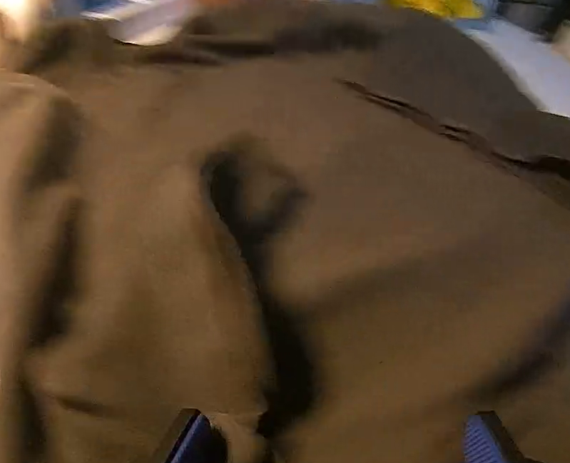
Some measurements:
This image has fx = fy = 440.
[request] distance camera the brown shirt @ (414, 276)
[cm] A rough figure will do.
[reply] 18
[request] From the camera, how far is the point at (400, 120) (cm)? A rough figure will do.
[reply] 26
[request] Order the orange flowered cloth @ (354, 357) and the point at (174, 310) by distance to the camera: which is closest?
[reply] not found
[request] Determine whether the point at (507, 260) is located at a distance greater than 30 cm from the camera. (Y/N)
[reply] N
